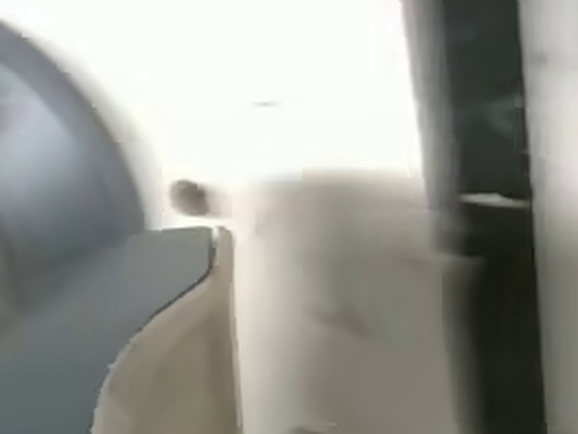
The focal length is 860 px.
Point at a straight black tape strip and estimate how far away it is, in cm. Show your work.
Location: (474, 80)
Endpoints: (421, 131), (526, 123)
Apparent span = sqrt((526 - 421)^2 + (131 - 123)^2) = 105 px
True span ≈ 1.9 cm
Depth = focal length * true span / apparent span = 860 * 1.9 / 105 = 15.6 cm
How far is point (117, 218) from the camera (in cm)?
19.0
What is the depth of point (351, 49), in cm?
16.1
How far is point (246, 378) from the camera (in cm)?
21.5
